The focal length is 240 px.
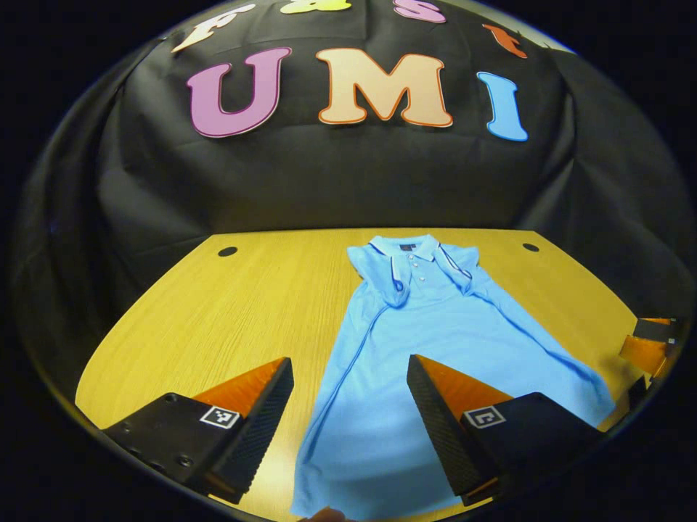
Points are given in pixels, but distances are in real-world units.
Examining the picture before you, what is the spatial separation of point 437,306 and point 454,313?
0.029 m

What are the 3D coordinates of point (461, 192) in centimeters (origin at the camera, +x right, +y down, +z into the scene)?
(30.2, -21.1, 54.7)

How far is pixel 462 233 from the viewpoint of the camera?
0.581 metres

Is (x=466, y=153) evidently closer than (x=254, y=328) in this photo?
No

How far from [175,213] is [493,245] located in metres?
0.915

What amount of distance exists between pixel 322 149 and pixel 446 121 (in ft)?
1.067

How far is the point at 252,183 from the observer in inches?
21.40

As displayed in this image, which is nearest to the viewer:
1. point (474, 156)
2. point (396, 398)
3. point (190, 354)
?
point (396, 398)

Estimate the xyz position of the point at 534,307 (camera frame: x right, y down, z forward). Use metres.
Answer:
(0.319, 0.091, 0.298)

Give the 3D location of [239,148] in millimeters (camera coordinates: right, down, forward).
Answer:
(-278, -327, 481)

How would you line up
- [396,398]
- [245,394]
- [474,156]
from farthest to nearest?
1. [474,156]
2. [396,398]
3. [245,394]

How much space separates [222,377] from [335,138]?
573 mm

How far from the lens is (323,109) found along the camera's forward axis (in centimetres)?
43.8

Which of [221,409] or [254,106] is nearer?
[221,409]

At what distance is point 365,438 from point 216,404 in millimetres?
167

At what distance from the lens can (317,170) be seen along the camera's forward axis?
531mm

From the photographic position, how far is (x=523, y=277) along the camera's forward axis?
38.0cm

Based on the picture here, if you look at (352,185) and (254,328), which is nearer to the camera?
(254,328)

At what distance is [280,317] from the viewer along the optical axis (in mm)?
330

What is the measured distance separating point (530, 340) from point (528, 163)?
0.586 metres

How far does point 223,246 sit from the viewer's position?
0.569m

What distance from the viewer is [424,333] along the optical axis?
0.925ft

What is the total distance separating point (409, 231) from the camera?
602mm
